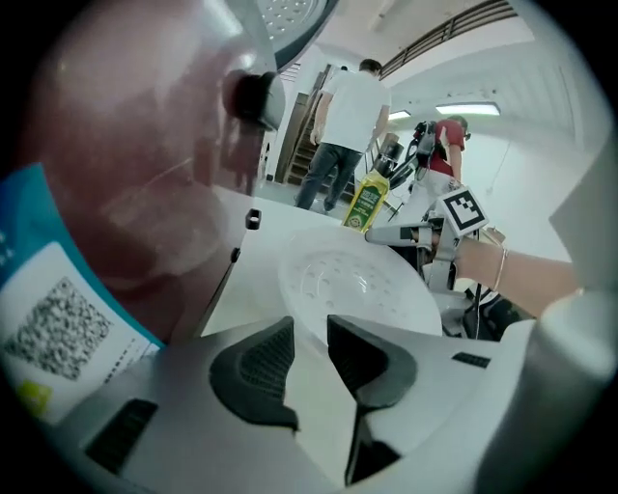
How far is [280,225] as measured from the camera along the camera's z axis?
0.910ft

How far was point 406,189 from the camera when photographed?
8.967 ft

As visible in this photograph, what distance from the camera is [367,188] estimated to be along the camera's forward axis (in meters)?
0.224

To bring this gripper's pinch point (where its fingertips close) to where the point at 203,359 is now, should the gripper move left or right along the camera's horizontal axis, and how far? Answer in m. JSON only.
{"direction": "left", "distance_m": 0.059}

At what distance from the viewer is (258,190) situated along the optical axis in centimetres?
172.6

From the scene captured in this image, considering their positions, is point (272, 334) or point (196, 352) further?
point (272, 334)

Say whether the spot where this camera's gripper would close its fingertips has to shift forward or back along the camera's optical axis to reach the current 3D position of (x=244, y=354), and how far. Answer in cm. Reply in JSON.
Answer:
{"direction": "back", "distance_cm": 5.1}

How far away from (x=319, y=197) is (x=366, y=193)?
1.945 meters

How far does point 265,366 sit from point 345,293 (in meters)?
0.134

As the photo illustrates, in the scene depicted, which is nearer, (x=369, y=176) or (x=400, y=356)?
(x=400, y=356)

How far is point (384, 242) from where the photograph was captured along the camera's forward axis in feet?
0.731

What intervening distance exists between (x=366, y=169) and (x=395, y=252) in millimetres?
2718

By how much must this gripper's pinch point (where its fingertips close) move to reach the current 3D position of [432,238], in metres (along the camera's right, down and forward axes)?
(0.188, -0.065, 0.081)

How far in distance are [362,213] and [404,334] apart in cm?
21.6

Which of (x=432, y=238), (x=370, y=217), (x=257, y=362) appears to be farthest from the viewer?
(x=370, y=217)

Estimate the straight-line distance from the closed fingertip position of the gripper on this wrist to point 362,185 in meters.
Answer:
0.212

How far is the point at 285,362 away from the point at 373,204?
248 millimetres

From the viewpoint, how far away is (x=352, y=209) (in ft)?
0.823

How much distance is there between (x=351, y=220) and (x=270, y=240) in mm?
150

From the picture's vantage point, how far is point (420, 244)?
0.198 metres

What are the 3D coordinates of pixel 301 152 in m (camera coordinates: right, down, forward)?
(-0.129, -1.728, 2.423)

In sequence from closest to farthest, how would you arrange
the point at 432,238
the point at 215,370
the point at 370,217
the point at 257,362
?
the point at 215,370 → the point at 257,362 → the point at 432,238 → the point at 370,217

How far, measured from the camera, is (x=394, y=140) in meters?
0.177

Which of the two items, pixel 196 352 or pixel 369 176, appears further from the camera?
pixel 369 176

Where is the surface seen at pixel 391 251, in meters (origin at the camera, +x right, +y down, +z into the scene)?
(0.139, 0.009, 0.225)

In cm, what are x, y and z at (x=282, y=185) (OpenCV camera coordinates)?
(-38.4, -88.6, 202.2)

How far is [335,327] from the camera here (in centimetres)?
9.4
